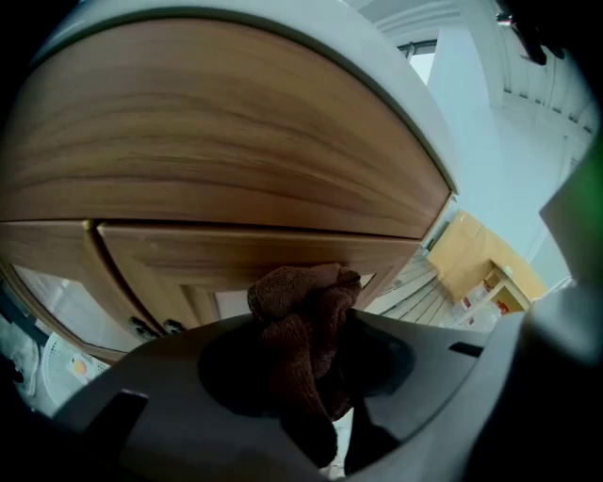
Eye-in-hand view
What is the distance between the sink cabinet near (236, 168) and the bunched brown cloth near (301, 305), measured point to point, in cm? Format: JSON
Answer:
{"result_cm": 8}
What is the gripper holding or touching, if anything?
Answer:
It is holding a bunched-up dark brown cloth.
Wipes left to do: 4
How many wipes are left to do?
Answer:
4 wipes
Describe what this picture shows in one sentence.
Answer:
A gripper holds a bunched brown cloth in front of a wood-grain cabinet with a pale top, in a room with light-coloured walls.
Depth estimate for the bunched brown cloth near (301, 305), please. Measure in cm. Format: JSON
Answer:
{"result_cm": 8}
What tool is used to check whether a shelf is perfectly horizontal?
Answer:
A spirit level
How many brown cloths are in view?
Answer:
One
Does the sink cabinet near (236, 168) fall at a range of less than 8 cm from the camera? Format: JSON
Answer:
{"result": true}
How far would I have to move to get from the spot at pixel (382, 189) to the spot at pixel (421, 281) in a straight line, in cm? Format: JSON
Answer:
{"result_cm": 147}
